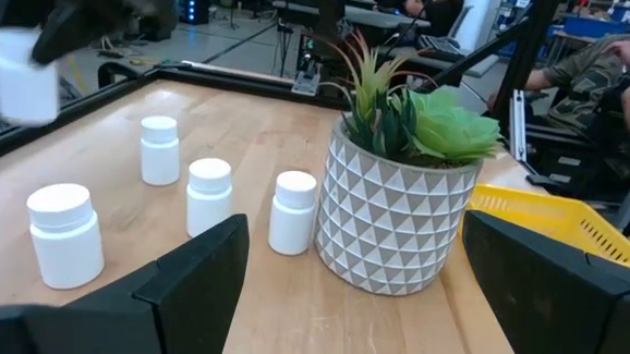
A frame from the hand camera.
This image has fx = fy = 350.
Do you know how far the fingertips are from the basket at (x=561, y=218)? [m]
0.39 metres
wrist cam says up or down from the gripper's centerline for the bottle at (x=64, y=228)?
Down
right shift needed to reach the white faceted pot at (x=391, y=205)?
Yes
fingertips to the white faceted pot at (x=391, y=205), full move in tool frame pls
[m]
Right: 0.04 metres / down: 0.07 metres / forward: 0.14 metres
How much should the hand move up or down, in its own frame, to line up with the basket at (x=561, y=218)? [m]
Down: 0.14 metres
